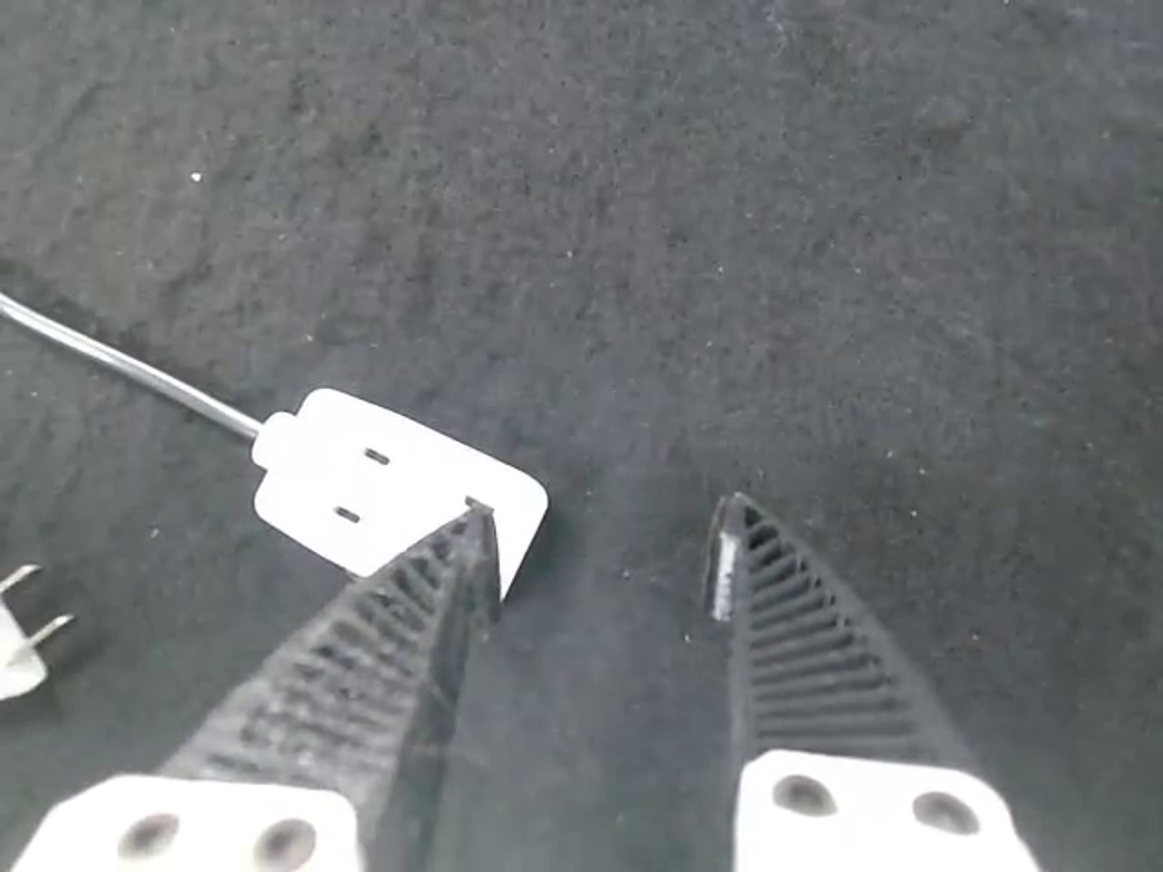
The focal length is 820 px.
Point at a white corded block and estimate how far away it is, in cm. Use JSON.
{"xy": [360, 480], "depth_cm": 14.9}
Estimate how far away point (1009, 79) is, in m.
0.172
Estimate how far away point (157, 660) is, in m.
0.167
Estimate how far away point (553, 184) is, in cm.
17.7
